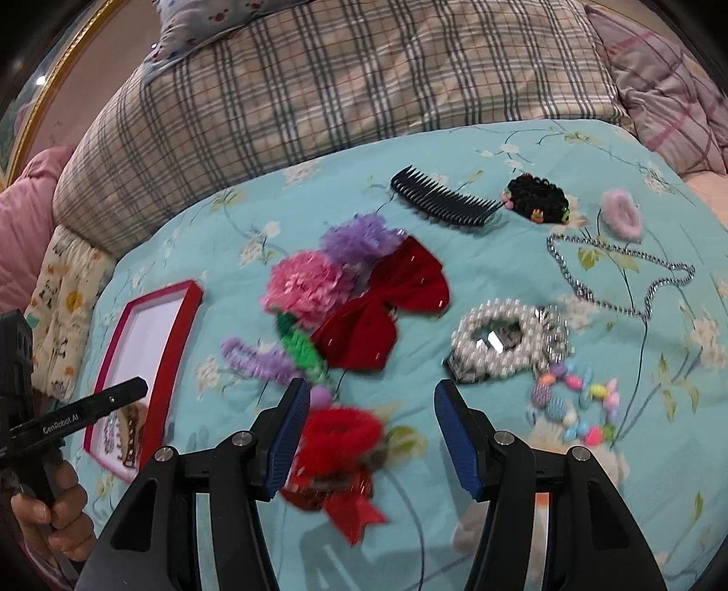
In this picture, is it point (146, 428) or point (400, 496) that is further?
point (146, 428)

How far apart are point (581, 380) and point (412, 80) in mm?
471

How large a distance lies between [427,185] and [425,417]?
0.242 metres

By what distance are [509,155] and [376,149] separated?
0.645 ft

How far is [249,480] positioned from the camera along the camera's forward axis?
0.199 feet

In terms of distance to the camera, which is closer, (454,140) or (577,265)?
(577,265)

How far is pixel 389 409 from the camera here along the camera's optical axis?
0.601 feet

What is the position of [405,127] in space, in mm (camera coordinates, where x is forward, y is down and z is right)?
(393, -307, 60)

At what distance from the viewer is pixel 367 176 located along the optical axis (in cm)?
34.5

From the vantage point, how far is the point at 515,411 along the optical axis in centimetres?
14.8

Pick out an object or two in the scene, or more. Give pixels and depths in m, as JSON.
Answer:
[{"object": "red scrunchie", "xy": [341, 436], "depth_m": 0.150}]

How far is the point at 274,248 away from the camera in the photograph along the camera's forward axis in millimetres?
352

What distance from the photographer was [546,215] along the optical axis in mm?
217

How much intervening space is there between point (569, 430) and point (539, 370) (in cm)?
4.5

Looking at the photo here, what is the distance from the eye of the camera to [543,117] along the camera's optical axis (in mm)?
336

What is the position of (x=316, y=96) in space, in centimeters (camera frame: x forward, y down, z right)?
(35.3, -35.3, -8.6)

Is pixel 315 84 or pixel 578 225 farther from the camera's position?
pixel 315 84

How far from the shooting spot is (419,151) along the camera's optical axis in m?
0.343
